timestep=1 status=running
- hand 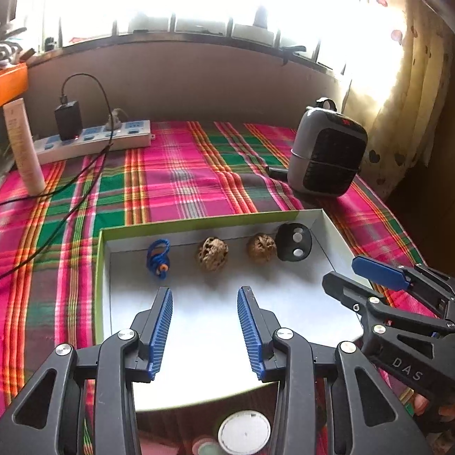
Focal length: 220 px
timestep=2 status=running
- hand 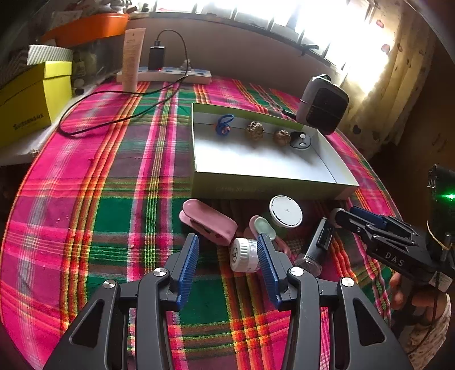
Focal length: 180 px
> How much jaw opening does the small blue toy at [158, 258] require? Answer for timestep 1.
I'd say 2.0 cm.
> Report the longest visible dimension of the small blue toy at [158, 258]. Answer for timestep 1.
About 3.3 cm, I think.
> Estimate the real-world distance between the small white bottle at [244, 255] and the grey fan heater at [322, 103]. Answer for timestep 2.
Just about 36.9 cm.
